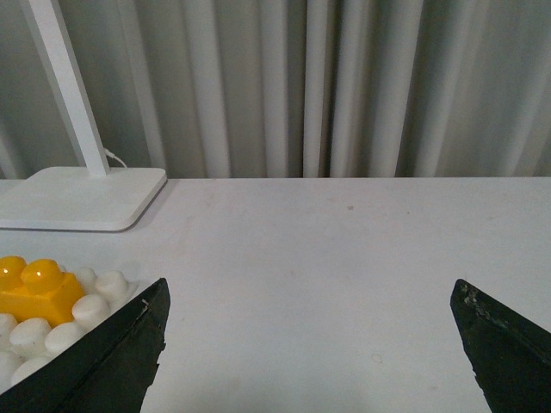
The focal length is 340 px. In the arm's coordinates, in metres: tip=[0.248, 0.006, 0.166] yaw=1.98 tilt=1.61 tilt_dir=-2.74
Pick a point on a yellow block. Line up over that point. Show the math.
Yellow block: pixel (35, 290)
Spot straight below the gripper: below the image
Gap right in the image ≈ -0.197 m
Gap up in the image ≈ 0.125 m
Image right, in the arm's axes = (cos(yaw), sin(yaw)) = (cos(1.98), sin(1.98)) = (-0.398, 0.917)
Image up, in the arm's axes = (-sin(yaw), cos(yaw)) = (-0.917, -0.398)
Move = gap right · image right + gap up · image up = -0.197 · (-0.398, 0.917) + 0.125 · (-0.917, -0.398) = (-0.036, -0.230) m
Target = tip + move = (0.248, 0.006) + (-0.036, -0.230) = (0.212, -0.224) m
Length of the move = √((-0.036)² + (-0.230)²) = 0.233 m
Lined up to begin with (within 0.02 m)? 0.233 ≥ 0.02, so no
